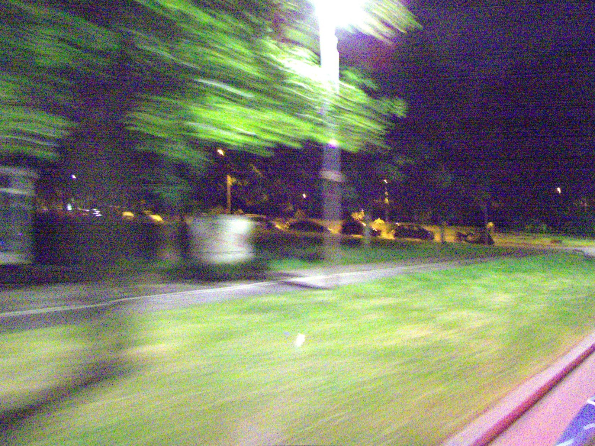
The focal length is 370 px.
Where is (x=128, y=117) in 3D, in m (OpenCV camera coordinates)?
(-1.50, -0.90, 3.29)

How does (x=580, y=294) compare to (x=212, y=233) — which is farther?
(x=212, y=233)

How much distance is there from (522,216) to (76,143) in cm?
4902

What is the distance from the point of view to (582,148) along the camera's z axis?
43027mm

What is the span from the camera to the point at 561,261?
13351 mm

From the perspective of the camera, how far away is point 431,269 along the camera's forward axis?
39.5 feet

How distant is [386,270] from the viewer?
38.3 ft

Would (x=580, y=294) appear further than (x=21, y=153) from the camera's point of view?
No

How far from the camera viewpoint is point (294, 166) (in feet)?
62.8

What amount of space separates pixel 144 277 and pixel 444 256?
42.4 ft

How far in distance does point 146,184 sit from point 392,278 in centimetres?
859

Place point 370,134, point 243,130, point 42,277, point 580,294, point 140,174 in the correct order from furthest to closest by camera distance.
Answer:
1. point 140,174
2. point 42,277
3. point 580,294
4. point 243,130
5. point 370,134

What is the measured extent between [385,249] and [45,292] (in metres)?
13.7

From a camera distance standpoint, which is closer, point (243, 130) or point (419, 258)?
point (243, 130)

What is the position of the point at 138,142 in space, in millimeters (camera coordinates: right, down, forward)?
(-4147, -2022, 9662)

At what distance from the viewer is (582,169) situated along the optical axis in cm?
4721

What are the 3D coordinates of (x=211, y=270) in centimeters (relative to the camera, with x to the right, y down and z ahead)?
(-249, 133, 1081)

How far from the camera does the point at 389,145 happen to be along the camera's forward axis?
14786 mm

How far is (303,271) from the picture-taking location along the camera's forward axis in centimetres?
1134

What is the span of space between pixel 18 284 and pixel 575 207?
1994 inches

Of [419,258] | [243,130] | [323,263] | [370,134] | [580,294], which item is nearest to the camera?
[370,134]

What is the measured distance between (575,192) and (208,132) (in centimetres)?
5421

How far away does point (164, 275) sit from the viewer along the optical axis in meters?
10.1
